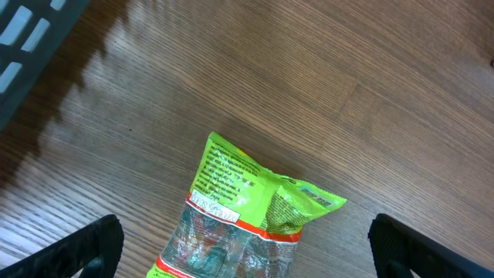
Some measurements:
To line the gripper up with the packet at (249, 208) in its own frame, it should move 2 millimeters to the right and 80 millimeters down.
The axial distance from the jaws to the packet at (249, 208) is 103 millimeters.
